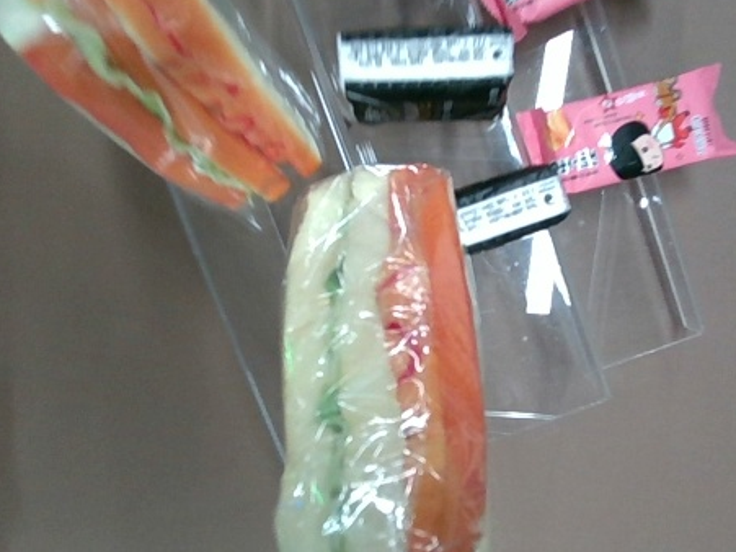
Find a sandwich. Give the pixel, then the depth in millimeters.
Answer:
384,417, 127 millimeters
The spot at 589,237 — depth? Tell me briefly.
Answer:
Maybe 403 millimeters.
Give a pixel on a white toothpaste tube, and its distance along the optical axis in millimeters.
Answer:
I can't spot any white toothpaste tube.
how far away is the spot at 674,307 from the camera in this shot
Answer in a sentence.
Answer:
I'd estimate 400 millimeters.
